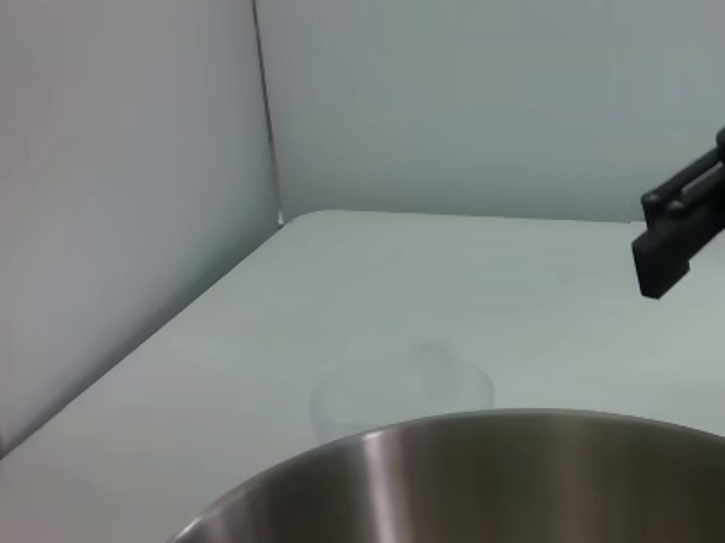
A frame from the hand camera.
| z offset the point at (182, 70) from the point at (454, 380) | 5.8in. |
| the point at (594, 141) camera depth | 30.5in. |
| camera-to-point at (480, 222) distance | 31.0in. |
| depth diff the point at (260, 226) - the point at (537, 309) | 8.3in. |
| the point at (256, 258) range from camera | 30.0in. |
| line length the point at (256, 258) to the point at (454, 380) | 9.3in. |
